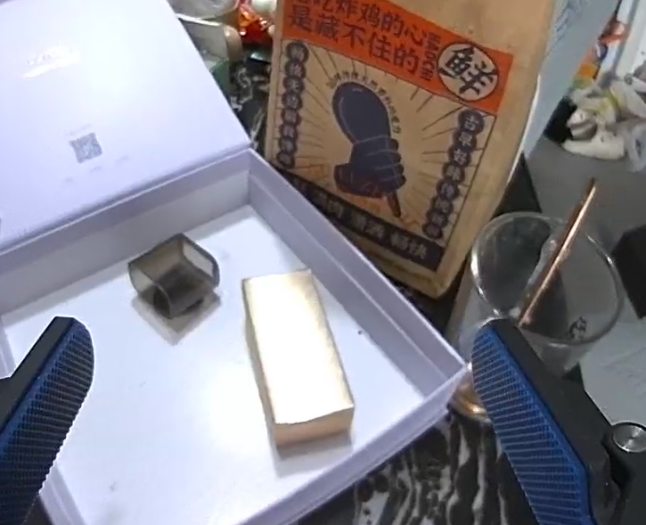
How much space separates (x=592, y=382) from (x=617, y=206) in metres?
1.07

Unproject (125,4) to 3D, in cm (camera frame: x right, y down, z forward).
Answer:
(-16.1, -20.7, 39.0)

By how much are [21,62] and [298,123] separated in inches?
8.57

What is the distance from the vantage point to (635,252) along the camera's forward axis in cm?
127.5

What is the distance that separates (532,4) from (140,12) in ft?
1.02

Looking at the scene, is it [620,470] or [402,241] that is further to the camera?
[402,241]

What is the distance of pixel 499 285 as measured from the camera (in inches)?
12.35

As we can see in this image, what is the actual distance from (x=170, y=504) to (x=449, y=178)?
24.6 cm

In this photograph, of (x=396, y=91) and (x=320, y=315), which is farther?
(x=320, y=315)

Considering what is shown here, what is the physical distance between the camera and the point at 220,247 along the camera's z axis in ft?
1.31

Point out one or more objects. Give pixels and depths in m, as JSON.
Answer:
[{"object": "open box", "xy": [128, 423], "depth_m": 0.309}, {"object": "copper straw", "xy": [558, 258], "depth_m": 0.294}, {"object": "gold bar", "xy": [297, 357], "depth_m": 0.306}]

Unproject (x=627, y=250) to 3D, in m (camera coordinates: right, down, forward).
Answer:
(0.798, -0.004, 1.285)

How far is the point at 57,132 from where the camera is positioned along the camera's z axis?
0.34 meters

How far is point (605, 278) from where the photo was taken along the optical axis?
27.1 centimetres

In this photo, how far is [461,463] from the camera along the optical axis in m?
0.31

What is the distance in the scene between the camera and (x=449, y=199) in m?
0.32

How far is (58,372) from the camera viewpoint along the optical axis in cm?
10.2

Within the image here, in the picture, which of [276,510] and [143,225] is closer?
[276,510]
